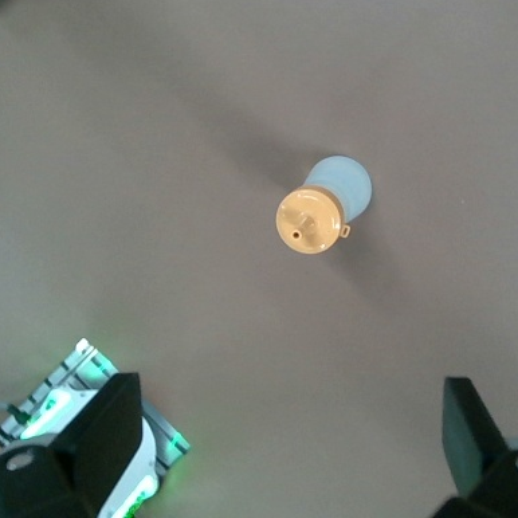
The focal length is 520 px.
(1) I'd like the distance from the camera to the cap near 310,219. I need it in m. Answer in JSON.
Solution: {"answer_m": 0.406}
